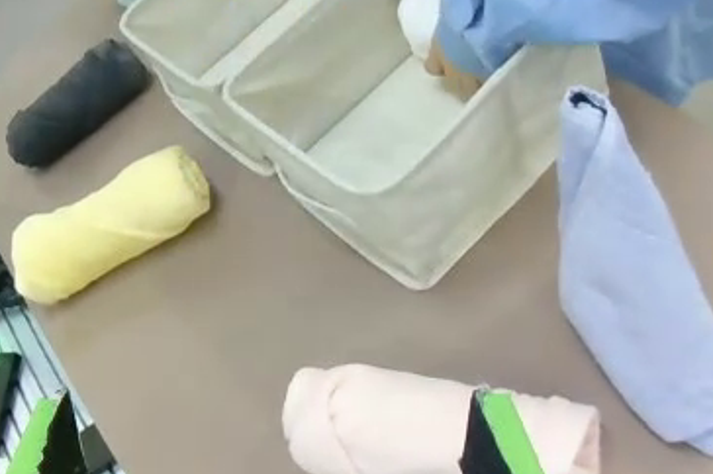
Input: If I tell a helper to swap the pink roll located at (x=367, y=427) with the dark grey roll located at (x=106, y=79), in which direction would they carry the pink roll located at (x=367, y=427) across the image, left or right?
1. left 2. right
Output: 1. left
Input: Looking at this photo, which side of the dark grey roll located at (x=106, y=79) holds the pink roll located at (x=367, y=427), right or left?
1. right 2. left
Output: 1. right
Input: With fake shallow focus locked on the nearest part of the scene, which of the pink roll located at (x=367, y=427) or the yellow roll located at (x=71, y=245) would look softer?
1. the pink roll 2. the yellow roll
Output: 2. the yellow roll
Input: If y counts upward from the bottom of the image, does min(y of the yellow roll located at (x=71, y=245), y of the pink roll located at (x=367, y=427)) equal the y of the yellow roll located at (x=71, y=245)?
1. yes 2. no
Output: 2. no
Input: Is `depth(the dark grey roll located at (x=106, y=79)) - depth(the pink roll located at (x=367, y=427))` negative or positive?
1. positive 2. negative
Output: 1. positive
Input: Reading the photo row by row from the bottom, which of the dark grey roll located at (x=106, y=79) or the pink roll located at (x=367, y=427) would you reach first?
1. the dark grey roll 2. the pink roll
Output: 2. the pink roll
